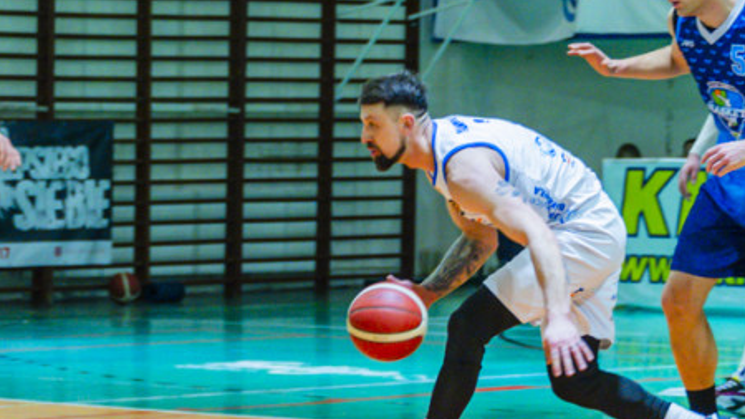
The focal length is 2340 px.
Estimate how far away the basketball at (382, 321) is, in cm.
728.5
